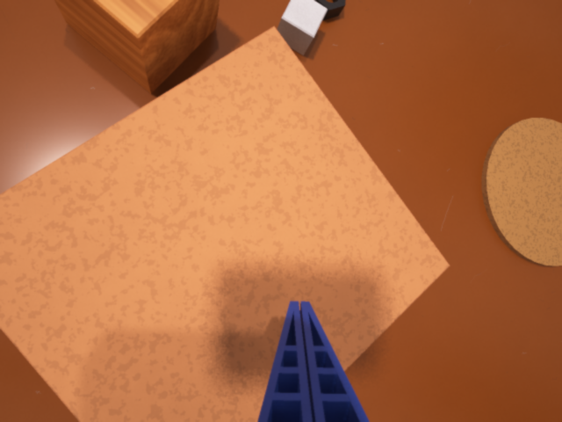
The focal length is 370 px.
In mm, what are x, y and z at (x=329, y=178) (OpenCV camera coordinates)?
(24, -16, 178)

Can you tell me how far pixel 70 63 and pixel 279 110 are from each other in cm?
10.6

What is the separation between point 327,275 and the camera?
0.172m

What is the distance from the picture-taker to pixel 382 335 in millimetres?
205

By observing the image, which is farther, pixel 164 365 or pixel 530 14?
pixel 530 14

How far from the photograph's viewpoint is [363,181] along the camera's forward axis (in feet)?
0.598

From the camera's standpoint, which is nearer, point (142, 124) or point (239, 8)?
point (142, 124)

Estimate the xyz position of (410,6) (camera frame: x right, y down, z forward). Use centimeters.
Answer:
(8.3, -13.1, 23.4)

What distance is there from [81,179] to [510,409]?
266mm

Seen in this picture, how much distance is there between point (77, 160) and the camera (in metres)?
0.151

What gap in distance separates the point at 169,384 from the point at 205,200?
7.8 centimetres

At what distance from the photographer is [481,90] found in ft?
0.790

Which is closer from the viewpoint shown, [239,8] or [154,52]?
[154,52]

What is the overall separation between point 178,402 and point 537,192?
244 millimetres

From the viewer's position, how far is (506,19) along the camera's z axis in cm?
25.3

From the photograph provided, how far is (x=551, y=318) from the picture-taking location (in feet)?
0.770

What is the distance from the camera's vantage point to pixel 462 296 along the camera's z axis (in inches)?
8.67

